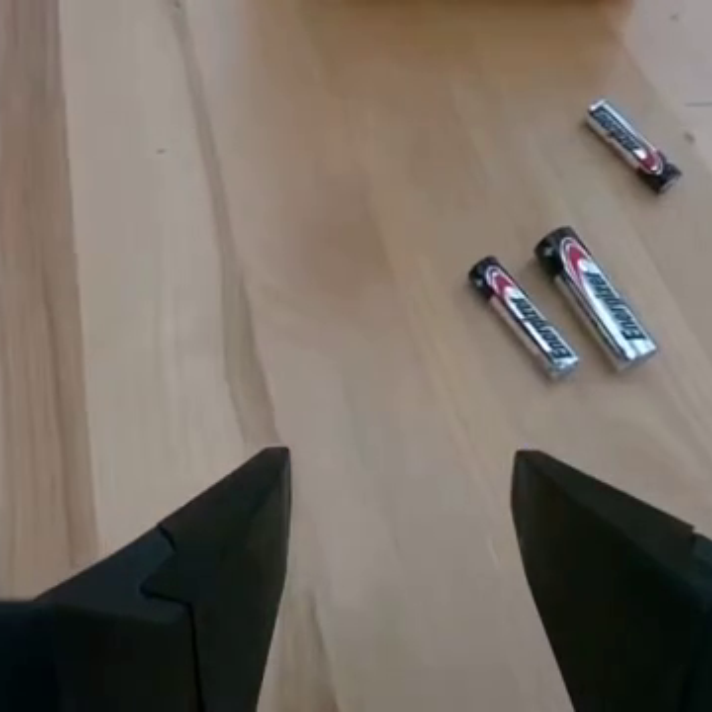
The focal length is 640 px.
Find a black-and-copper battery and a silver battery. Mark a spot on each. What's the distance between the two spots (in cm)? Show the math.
Black-and-copper battery: pixel (493, 283), depth: about 19.4 cm
Silver battery: pixel (643, 157), depth: about 23.5 cm
Gap in the image plane: about 8.3 cm
Depth gap = 23.5 - 19.4 = 4.1 cm
Total distance = sqrt(gap in the image plane^2 + depth gap^2) = sqrt(8.3^2 + 4.1^2) = 9.3 cm
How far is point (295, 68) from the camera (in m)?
0.239
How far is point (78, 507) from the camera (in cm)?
15.0
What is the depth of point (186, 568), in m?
0.064
